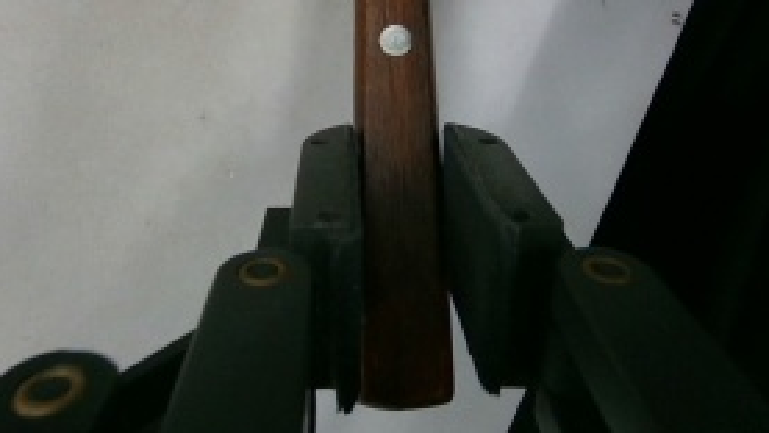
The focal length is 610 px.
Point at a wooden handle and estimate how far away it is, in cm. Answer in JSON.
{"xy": [403, 290], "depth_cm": 8.4}
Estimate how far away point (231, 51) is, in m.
0.135
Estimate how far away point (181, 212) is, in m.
0.132
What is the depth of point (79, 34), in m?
0.136
